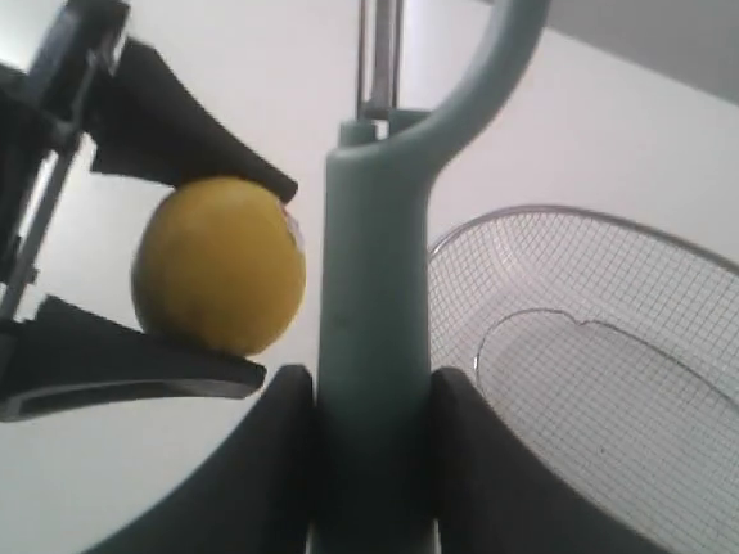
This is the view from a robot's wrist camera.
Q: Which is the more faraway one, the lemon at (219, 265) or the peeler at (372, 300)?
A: the lemon
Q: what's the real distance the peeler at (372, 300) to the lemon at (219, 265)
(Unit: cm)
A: approximately 10 cm
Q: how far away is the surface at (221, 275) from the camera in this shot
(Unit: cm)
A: approximately 19 cm
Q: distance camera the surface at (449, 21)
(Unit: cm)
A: approximately 74 cm
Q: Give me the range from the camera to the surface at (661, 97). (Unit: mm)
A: approximately 628 mm
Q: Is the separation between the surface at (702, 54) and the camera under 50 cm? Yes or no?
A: no
